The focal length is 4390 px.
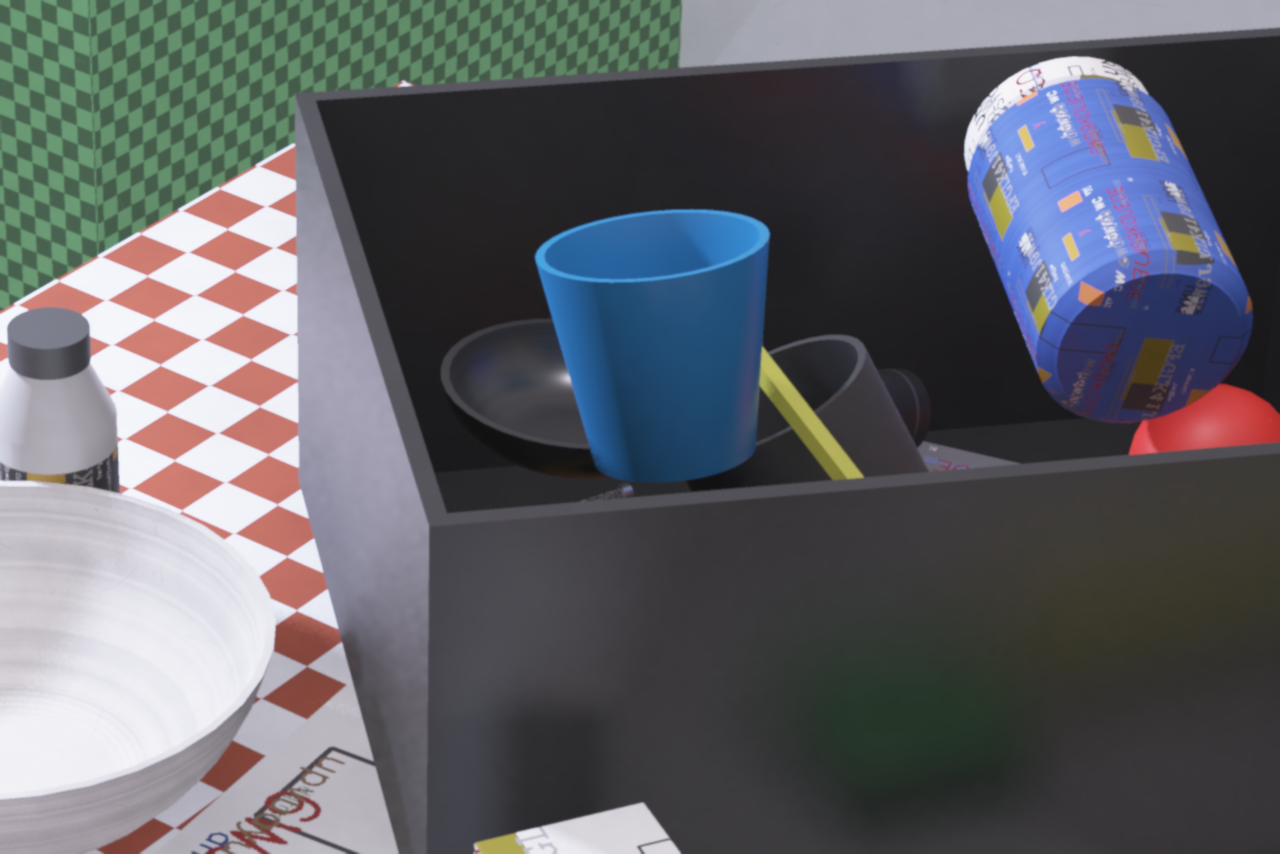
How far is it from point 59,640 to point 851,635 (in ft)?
1.038

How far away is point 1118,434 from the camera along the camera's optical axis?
1.761 m

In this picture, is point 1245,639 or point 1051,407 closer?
point 1245,639

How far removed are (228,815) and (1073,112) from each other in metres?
0.401

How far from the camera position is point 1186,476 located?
1.430 m

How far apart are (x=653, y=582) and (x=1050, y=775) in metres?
0.168

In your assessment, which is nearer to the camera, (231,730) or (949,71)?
(231,730)

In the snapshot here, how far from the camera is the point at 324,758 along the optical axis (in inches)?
61.46

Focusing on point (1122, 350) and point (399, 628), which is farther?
point (1122, 350)

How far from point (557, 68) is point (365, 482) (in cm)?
213.7

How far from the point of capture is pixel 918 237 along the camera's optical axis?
67.32 inches

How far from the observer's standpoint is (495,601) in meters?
1.399

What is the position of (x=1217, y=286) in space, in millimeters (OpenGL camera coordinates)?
(205, 50, -1557)

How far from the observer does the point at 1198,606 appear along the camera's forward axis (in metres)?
1.459

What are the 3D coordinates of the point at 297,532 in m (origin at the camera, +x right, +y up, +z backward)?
(-0.131, -0.040, -1.687)

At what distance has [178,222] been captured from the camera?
1893mm

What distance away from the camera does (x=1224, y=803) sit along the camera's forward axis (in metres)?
1.506
